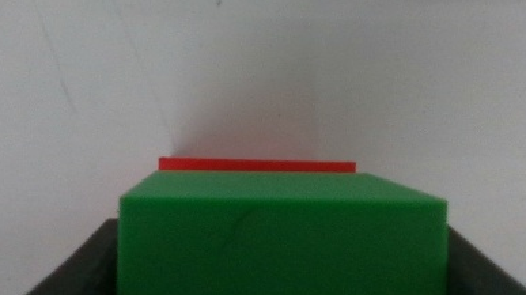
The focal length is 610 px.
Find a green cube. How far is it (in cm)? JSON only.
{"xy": [283, 263], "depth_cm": 8.8}
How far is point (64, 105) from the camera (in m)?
0.194
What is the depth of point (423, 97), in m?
0.205
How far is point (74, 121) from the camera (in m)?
0.194
